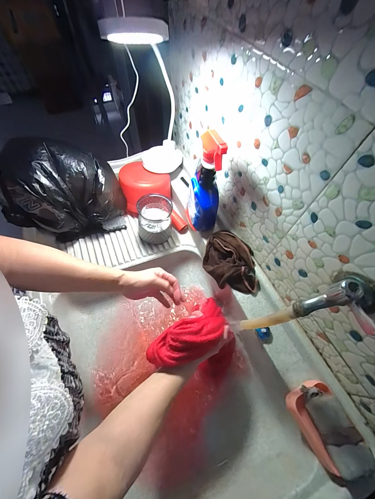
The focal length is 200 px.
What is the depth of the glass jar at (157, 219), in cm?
61.8
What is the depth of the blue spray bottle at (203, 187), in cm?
50.1
